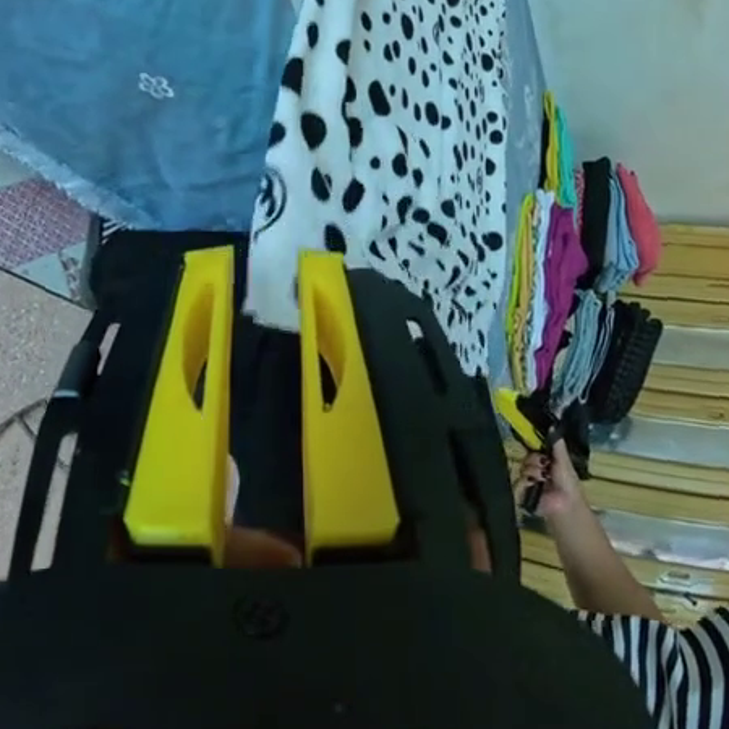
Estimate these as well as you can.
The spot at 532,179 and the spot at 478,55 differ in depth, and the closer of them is the spot at 478,55.
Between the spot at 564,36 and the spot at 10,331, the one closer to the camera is the spot at 10,331.
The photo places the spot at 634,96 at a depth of 145 centimetres.
